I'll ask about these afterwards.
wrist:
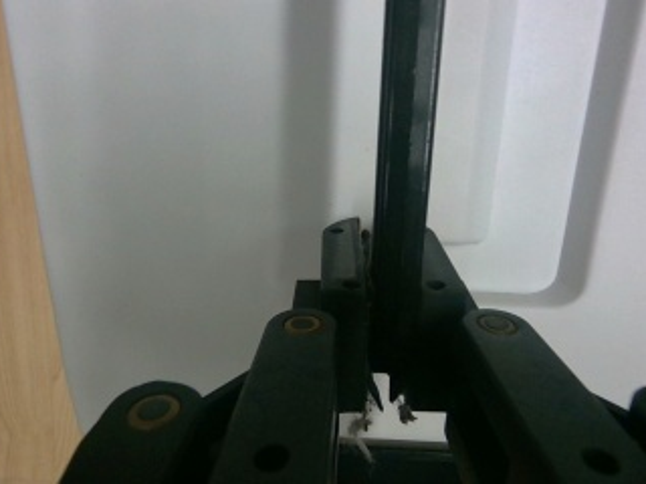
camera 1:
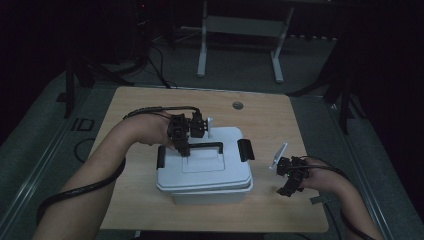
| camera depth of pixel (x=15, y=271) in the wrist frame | 323mm |
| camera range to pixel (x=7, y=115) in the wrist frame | 294mm |
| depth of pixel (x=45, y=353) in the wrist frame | 340mm |
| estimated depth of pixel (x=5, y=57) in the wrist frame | 286mm |
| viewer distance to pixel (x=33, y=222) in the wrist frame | 314mm |
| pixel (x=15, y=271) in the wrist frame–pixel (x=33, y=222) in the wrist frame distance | 41mm |
